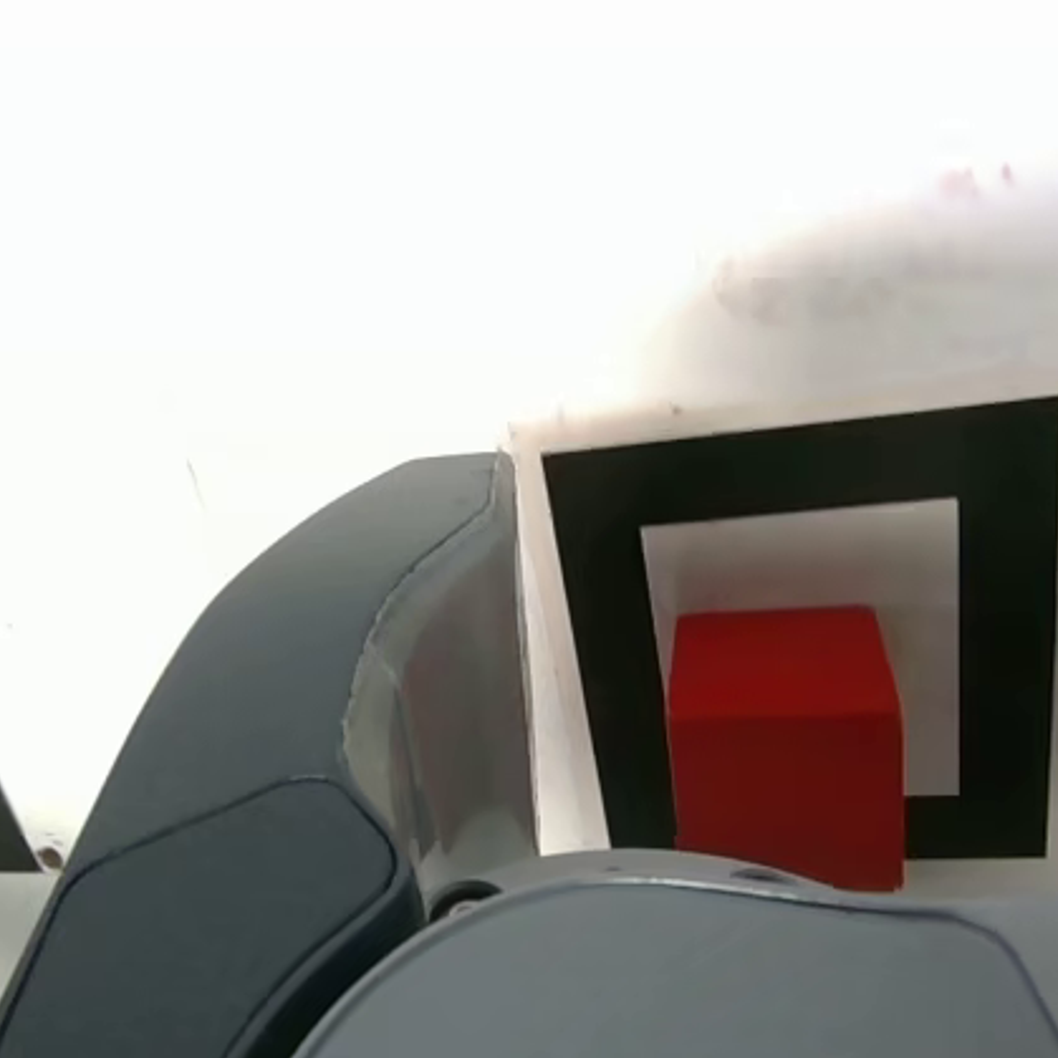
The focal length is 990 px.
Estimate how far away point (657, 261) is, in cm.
18.3
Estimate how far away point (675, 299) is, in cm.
18.5
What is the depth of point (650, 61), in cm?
16.9
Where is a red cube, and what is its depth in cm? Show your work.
Pixel: (781, 698)
Edges: (672, 748), (900, 748)
Size in the image = 900 - 672 = 228 px
Real size ≈ 3.8 cm
Depth = focal length × real size / size in the image = 990 × 3.8 / 228 = 16.5 cm
